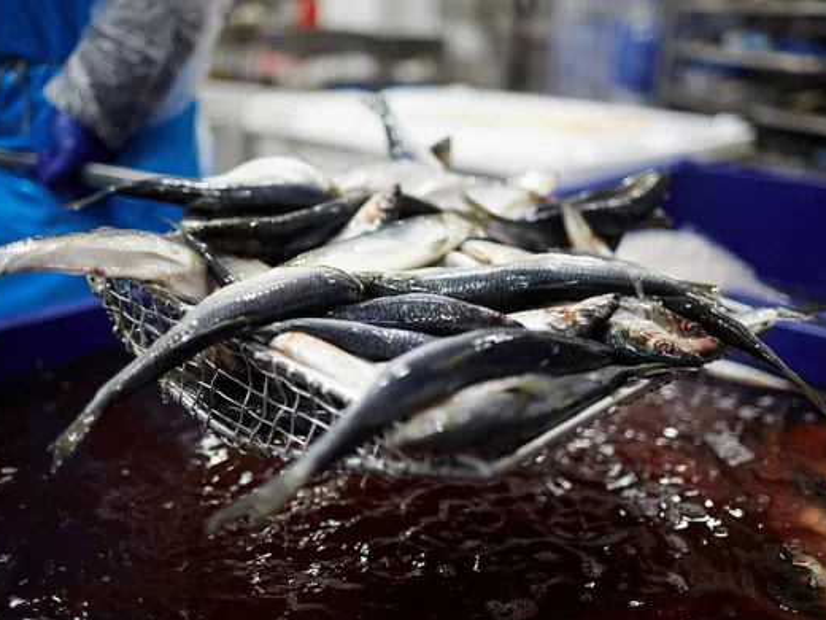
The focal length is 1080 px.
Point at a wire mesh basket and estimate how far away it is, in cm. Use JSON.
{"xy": [291, 393], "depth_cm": 82.7}
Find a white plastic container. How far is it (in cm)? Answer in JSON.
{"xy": [493, 129], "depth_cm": 213.0}
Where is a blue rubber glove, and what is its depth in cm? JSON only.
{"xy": [67, 153], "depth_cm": 139.2}
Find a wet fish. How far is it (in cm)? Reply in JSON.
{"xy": [416, 393], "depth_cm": 72.0}
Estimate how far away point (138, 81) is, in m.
1.385
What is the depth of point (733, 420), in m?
1.215
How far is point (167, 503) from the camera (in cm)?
101.0
